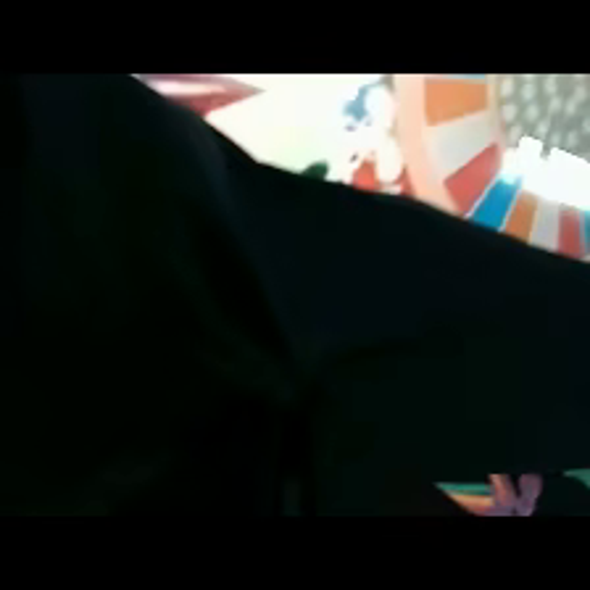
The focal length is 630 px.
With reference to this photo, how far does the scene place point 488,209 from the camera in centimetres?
35.9
